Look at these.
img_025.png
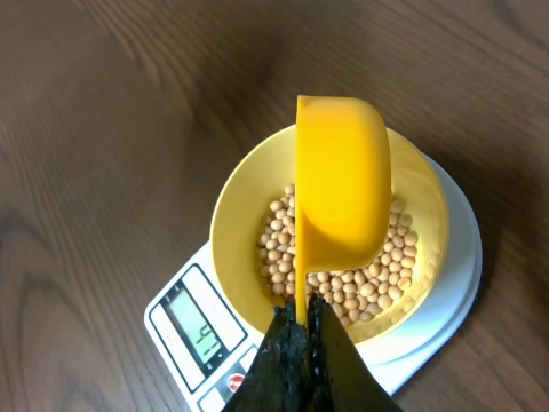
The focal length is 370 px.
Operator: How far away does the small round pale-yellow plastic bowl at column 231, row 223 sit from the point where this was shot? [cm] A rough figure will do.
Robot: 21cm
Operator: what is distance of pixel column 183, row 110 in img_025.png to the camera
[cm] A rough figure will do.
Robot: 37cm
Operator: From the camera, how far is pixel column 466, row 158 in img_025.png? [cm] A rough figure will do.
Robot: 25cm
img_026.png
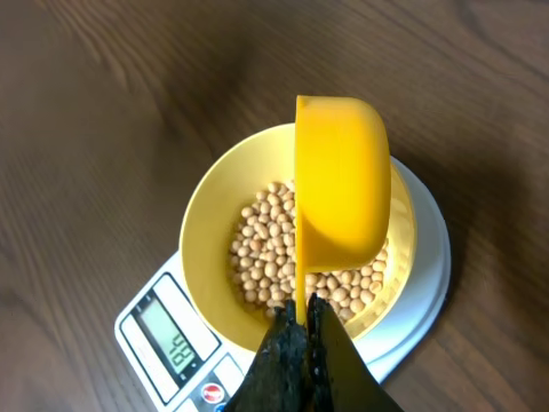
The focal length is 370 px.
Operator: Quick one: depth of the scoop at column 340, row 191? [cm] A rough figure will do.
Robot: 10cm
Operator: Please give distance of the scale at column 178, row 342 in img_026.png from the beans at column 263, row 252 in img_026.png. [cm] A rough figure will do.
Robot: 9cm
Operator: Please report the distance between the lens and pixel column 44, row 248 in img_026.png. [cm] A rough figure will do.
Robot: 34cm
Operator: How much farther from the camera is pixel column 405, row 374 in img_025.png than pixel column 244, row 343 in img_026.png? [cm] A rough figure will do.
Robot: 3cm
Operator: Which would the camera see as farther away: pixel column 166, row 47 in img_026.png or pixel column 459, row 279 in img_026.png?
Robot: Pixel column 166, row 47 in img_026.png
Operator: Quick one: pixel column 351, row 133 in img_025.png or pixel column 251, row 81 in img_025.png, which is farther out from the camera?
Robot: Pixel column 251, row 81 in img_025.png
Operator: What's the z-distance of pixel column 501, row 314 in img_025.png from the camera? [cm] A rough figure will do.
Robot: 21cm
